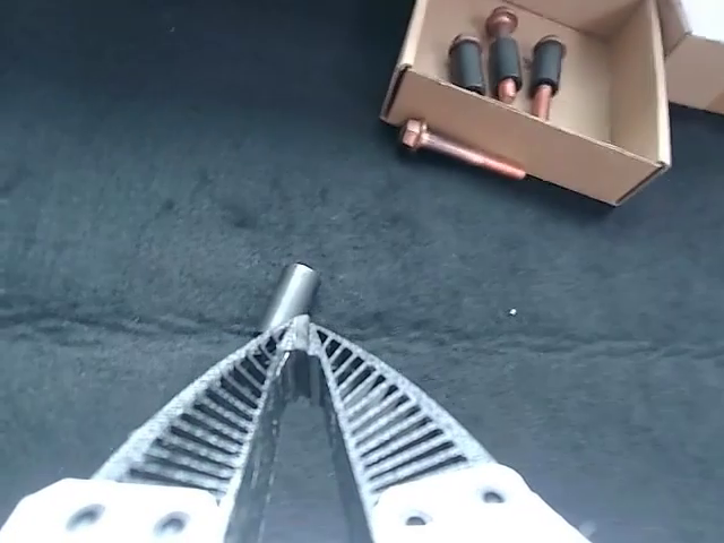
- Could you tell me how far apart the spot at <501, 197> and the spot at <683, 232> really are? I need it in inches.
- About 4.6 inches apart.
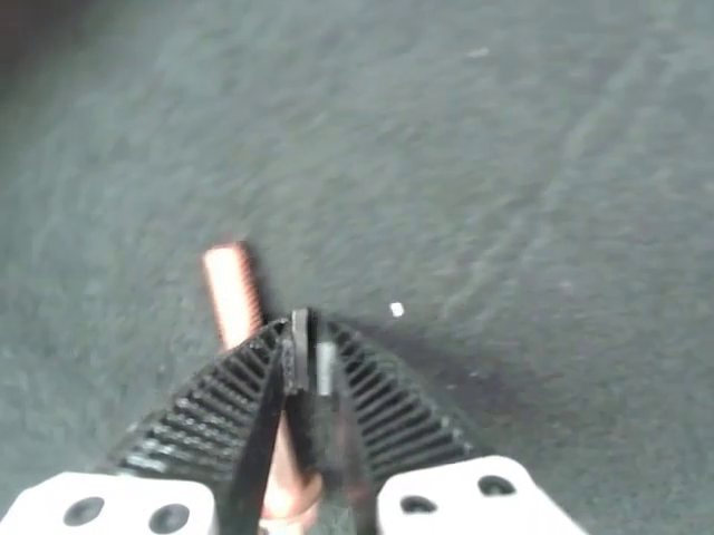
- Could you tell me how far apart the spot at <597, 360> and the spot at <614, 473> really are? I need it in inches.
- About 1.3 inches apart.
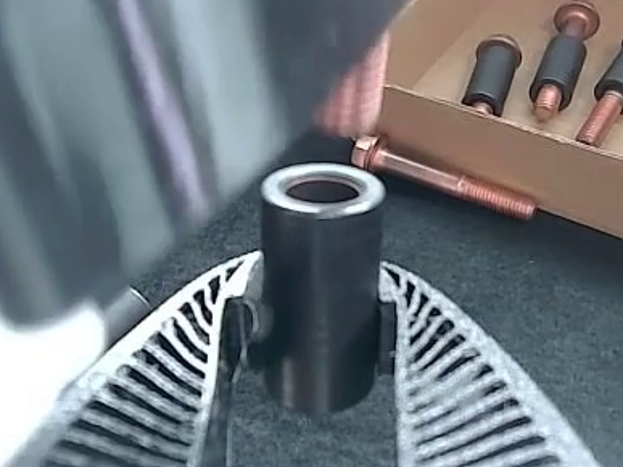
- Could you tell me how far apart the spot at <366, 158> and the spot at <126, 396> really are? I need it in inches.
- About 9.1 inches apart.
